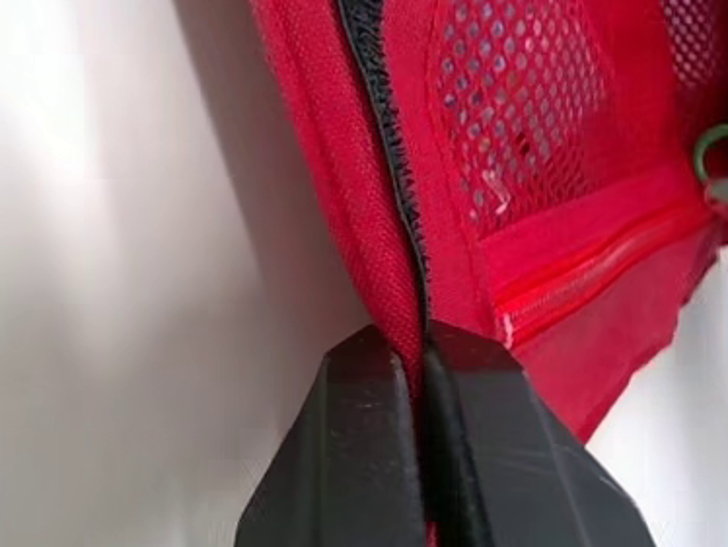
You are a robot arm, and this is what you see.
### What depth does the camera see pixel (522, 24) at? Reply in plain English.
Depth: 0.148 m.

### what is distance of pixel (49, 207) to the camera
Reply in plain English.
That's 0.081 m.

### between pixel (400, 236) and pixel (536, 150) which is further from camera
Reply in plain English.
Pixel (536, 150) is more distant.

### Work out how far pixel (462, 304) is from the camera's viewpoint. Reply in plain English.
Depth: 0.110 m.

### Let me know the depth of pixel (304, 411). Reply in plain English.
Its depth is about 0.075 m.

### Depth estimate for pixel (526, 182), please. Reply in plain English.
Approximately 0.149 m.

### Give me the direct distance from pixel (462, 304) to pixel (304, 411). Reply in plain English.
Around 0.042 m.

